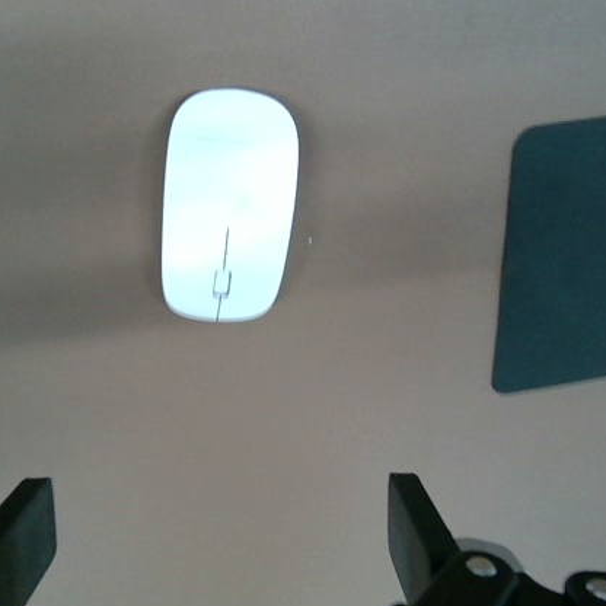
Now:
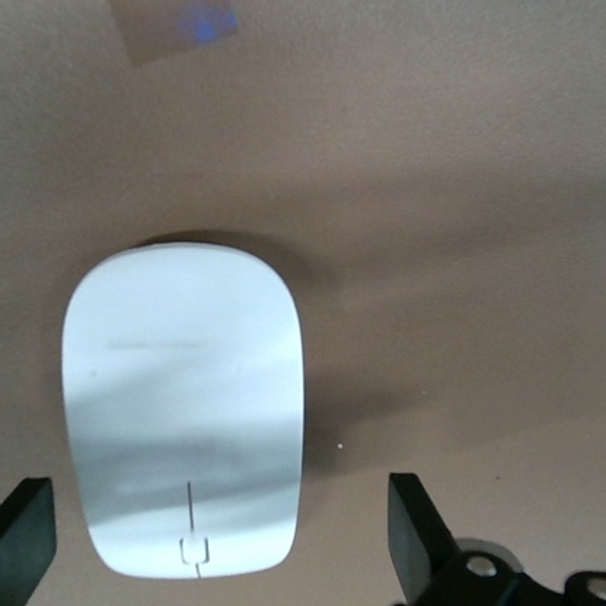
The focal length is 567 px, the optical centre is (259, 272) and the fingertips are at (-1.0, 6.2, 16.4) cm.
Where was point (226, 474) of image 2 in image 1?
[250, 223]
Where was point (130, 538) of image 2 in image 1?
[185, 269]
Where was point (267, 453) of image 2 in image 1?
[274, 214]
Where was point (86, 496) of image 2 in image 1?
[168, 231]
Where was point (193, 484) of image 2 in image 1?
[230, 229]
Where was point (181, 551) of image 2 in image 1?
[214, 282]
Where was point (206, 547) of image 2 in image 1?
[229, 279]
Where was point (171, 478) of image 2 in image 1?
[218, 223]
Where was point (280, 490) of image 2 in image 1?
[277, 245]
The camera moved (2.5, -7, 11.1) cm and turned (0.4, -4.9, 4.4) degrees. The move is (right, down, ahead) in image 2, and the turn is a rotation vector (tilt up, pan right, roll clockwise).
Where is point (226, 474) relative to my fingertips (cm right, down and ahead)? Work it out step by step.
In image 1: (250, 223)
Lens distortion: small
With the camera's turn undone = (250, 223) rotated by (-0.4, 4.9, -4.4) degrees = (295, 226)
Disparity in y = 226 − 474 = -248 px
Pixels from centre = 226 − 272 = -46 px
Depth = (focal length × move down − pixels from centre × move ahead) ÷ disparity = (567 × (-7) − (-46) × 11.1) ÷ (-248) = (-3969 − (-510.6)) ÷ (-248) = -3458.4 ÷ (-248) = 13.9 cm
Right of the camera = (x − centre x) × depth ÷ focal length = (226 − 259) × 13.9 ÷ 567 = -0.8 cm
Down from the camera = (y − centre y) × depth ÷ focal length = (474 − 272) × 13.9 ÷ 567 = 5.0 cm
From the fingertips = (right, down, depth) − fingertips = (-0.8, 5.0, 13.9) − (-1.0, 6.2, 16.4) = (0.2, -1.2, -2.5) cm
Would the fingertips close on that exact spot? maybe
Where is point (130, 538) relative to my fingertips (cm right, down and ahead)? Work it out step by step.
In image 1: (185, 269)
Lens distortion: small
With the camera's turn undone = (185, 269) rotated by (-0.4, 4.9, -4.4) degrees = (234, 277)
Disparity in y = 277 − 538 = -261 px
Pixels from centre = 277 − 272 = 5 px
Depth = (focal length × move down − pixels from centre × move ahead) ÷ disparity = (567 × (-7) − 5 × 11.1) ÷ (-261) = (-3969 − 55.5) ÷ (-261) = -4024.5 ÷ (-261) = 15.4 cm
Right of the camera = (x − centre x) × depth ÷ focal length = (130 − 259) × 15.4 ÷ 567 = -3.5 cm
Down from the camera = (y − centre y) × depth ÷ focal length = (538 − 272) × 15.4 ÷ 567 = 7.2 cm
From the fingertips = (right, down, depth) − fingertips = (-3.5, 7.2, 15.4) − (-1.0, 6.2, 16.4) = (-2.5, 1.0, -1.0) cm
Would the fingertips close on that exact spot? maybe
